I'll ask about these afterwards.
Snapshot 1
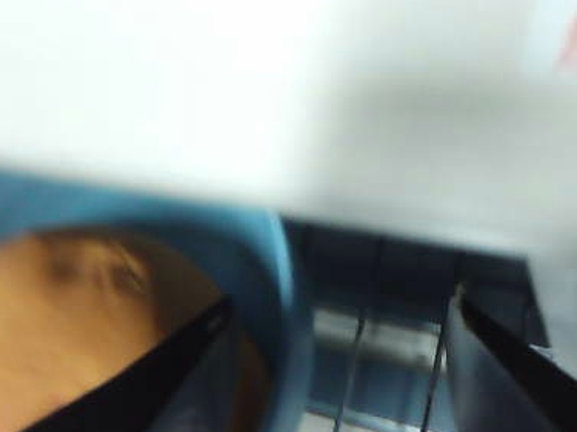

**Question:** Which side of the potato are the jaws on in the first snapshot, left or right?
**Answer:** right

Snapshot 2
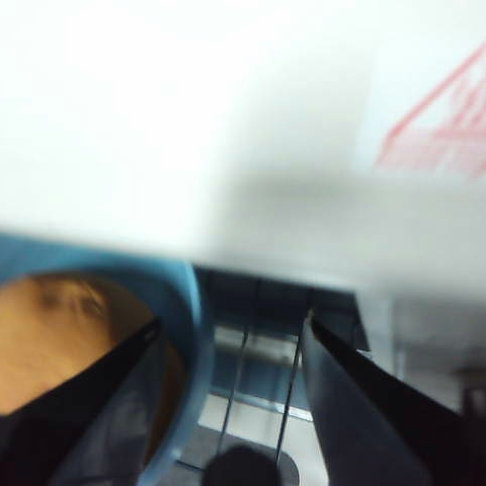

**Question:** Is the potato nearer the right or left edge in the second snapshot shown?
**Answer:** left

